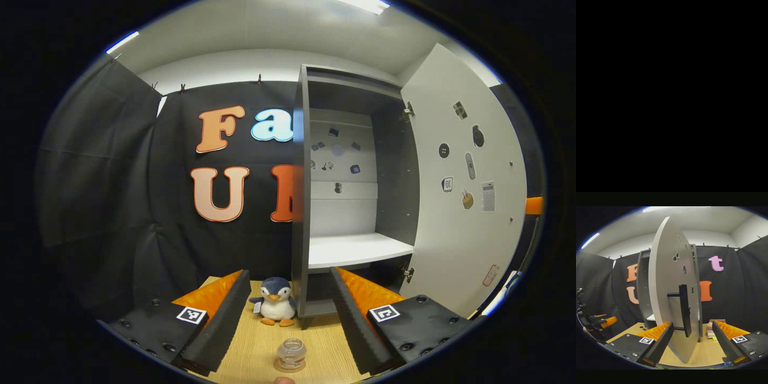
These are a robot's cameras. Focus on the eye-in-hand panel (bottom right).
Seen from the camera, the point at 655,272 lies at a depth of 5.2 inches.
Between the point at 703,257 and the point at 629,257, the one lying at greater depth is the point at 629,257.
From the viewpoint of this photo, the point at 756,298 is 21.8 inches away.
